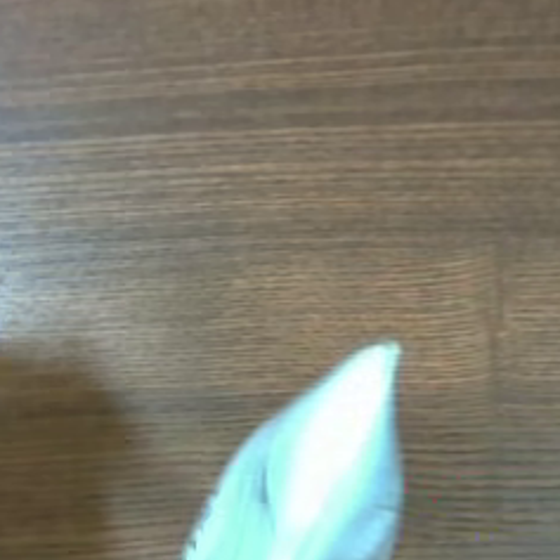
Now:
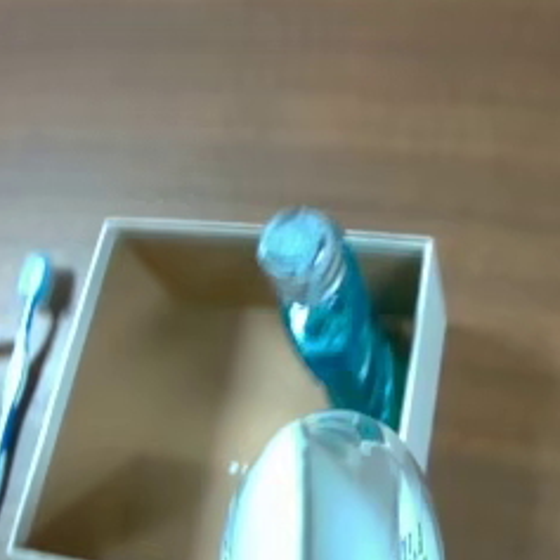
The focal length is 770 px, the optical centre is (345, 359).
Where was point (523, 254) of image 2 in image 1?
[23, 187]
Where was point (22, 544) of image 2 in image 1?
out of view
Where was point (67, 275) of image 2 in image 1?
out of view
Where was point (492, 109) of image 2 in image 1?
out of view
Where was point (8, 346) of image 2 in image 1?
out of view
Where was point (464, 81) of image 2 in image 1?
out of view
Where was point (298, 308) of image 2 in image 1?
out of view
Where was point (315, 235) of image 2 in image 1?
out of view
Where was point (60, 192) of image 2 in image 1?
out of view
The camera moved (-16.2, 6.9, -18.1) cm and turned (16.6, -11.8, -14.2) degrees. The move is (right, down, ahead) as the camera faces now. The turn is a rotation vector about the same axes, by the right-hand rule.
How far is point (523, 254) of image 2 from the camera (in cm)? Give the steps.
Same point in image 1: (23, 187)
Lens distortion: small
Without the rotation = (23, 187) rotated by (-16.6, 11.8, 14.2) degrees = (224, 366)
Shift in x = 224 − 523 = -299 px
Pixels from centre = 224 − 345 = -121 px
Depth = (focal length × move right − pixels from centre × move ahead) / shift = (770 × (-16.2) − (-121) × (-18.1)) / (-299) = (-12474 − 2190.1) / (-299) = -14664.1 / (-299) = 49.0 cm
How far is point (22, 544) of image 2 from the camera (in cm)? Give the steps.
Same point in image 1: out of view, so can't triangulate
Depth by eye ≈ 37.5 cm
